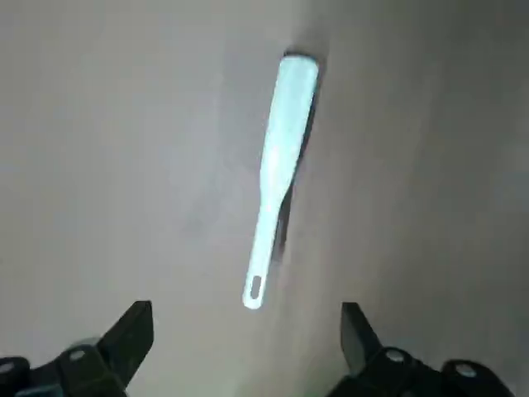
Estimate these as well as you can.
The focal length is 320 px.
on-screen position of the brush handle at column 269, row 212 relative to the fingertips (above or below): above
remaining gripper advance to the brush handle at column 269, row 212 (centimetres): 22
